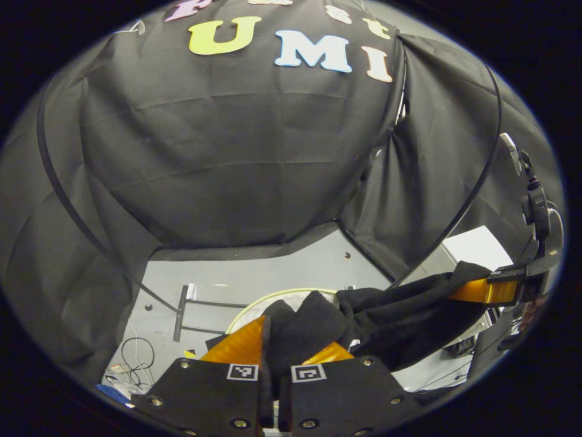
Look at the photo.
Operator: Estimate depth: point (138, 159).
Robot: Point (138, 159) sits 63.9 centimeters from the camera.
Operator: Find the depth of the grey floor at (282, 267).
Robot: Along the camera's viewing axis, the grey floor at (282, 267) is 93.6 centimeters out.
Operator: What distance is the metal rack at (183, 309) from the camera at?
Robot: From the lens, the metal rack at (183, 309) is about 72.3 centimeters away.
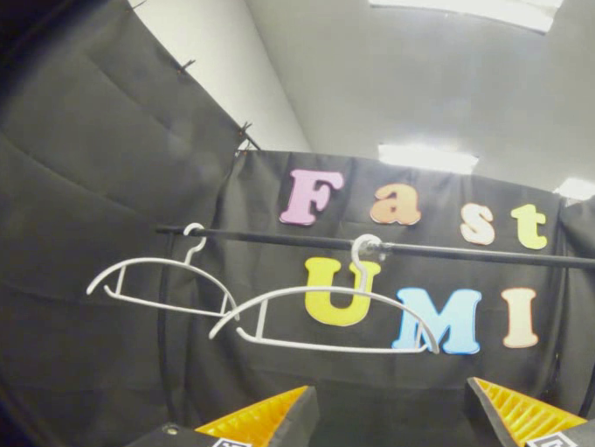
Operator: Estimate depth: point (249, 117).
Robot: Point (249, 117) sits 255.2 centimeters from the camera.
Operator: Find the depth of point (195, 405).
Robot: Along the camera's viewing axis, point (195, 405) is 106.0 centimeters out.
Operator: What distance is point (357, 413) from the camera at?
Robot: From the lens, point (357, 413) is about 88.7 centimeters away.
